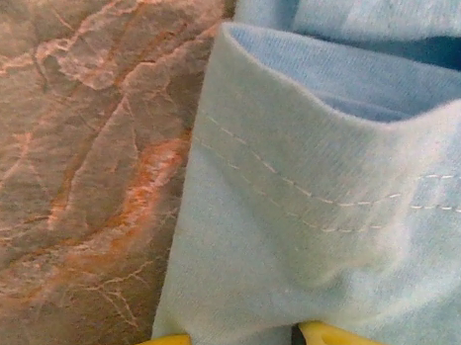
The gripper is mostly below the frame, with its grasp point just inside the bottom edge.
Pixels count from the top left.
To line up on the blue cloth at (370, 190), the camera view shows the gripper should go up.
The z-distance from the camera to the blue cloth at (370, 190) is 7.9 cm.
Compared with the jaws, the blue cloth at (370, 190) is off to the right.
